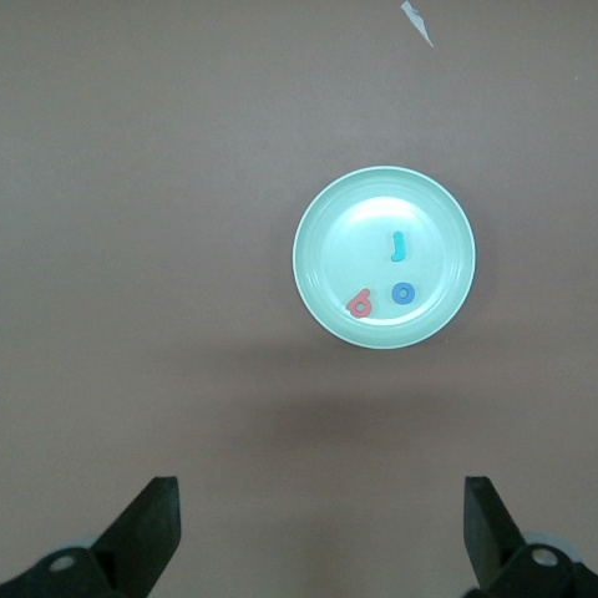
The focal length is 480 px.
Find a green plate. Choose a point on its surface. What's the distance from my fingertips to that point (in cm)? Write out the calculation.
Where the fingertips would meet: pixel (323, 487), depth ≈ 16.4 cm
Green plate: pixel (384, 242), depth ≈ 54.1 cm
Ahead = object depth − fingertip depth = 54.1 − 16.4 = 37.7 cm
Right of the fingertips ≈ 4.4 cm
Down from the fingertips ≈ -13.2 cm
Total distance = √(ahead² + right² + down²) = √(37.7² + 4.4² + (-13.2)²) = 40.2 cm
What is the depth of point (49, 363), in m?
0.565
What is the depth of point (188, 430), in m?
0.577
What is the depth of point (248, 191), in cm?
53.6
